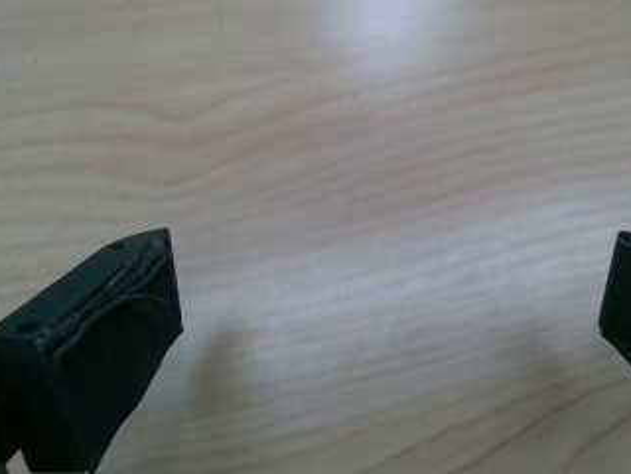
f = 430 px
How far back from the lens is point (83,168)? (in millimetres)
About 137 mm from the camera.
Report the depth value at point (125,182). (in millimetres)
Estimated at 134 mm.
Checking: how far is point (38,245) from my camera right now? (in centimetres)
The camera is 12.7 cm from point (38,245).
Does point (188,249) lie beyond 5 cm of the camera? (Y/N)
Y
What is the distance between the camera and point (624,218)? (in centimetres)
Somewhere near 11.6 cm.
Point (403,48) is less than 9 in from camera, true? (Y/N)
Y
